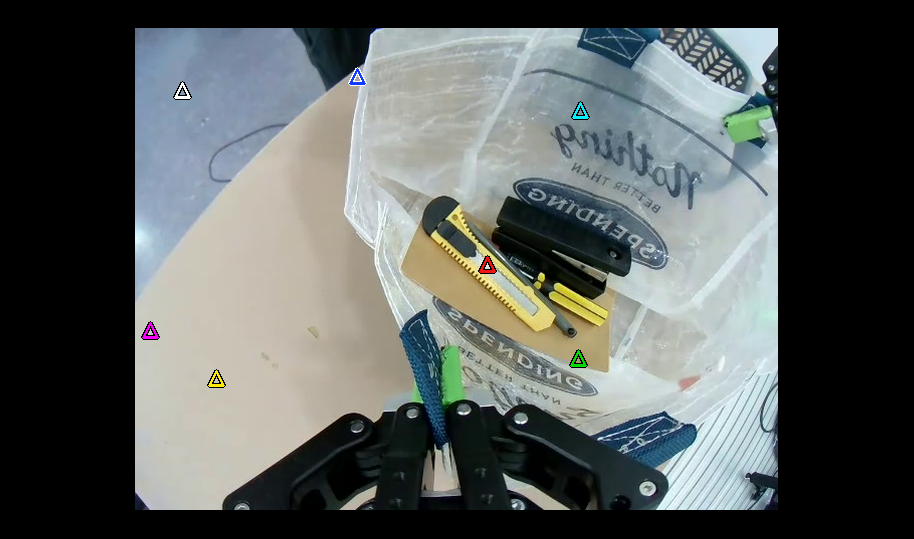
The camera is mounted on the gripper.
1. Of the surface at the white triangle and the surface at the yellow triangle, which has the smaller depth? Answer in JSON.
{"result": "surface at the yellow triangle"}
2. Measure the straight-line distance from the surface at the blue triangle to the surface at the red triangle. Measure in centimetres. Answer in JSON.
{"result_cm": 31.3}
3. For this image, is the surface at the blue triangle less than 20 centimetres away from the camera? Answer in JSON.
{"result": false}
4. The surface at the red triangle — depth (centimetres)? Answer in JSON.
{"result_cm": 21.6}
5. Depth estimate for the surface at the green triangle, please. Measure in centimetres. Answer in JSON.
{"result_cm": 22.3}
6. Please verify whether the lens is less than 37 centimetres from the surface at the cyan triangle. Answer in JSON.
{"result": true}
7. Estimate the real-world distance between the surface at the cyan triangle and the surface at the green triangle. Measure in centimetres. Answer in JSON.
{"result_cm": 14.9}
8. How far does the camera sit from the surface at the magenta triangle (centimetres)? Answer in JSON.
{"result_cm": 30.9}
